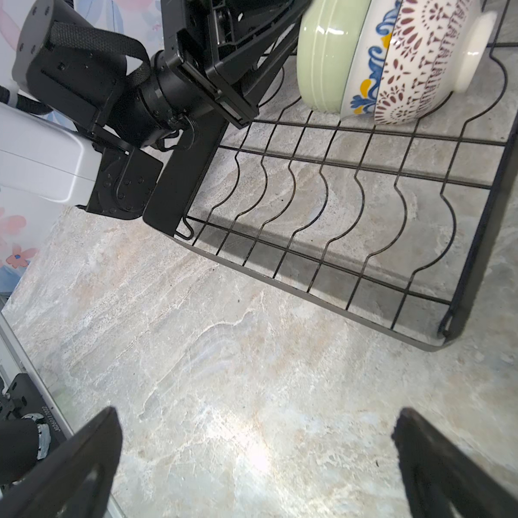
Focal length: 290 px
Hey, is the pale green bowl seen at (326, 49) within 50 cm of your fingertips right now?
Yes
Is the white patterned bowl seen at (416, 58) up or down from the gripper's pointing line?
Up
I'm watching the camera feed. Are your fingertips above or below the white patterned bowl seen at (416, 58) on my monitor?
Below
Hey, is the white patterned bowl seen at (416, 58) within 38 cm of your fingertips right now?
Yes
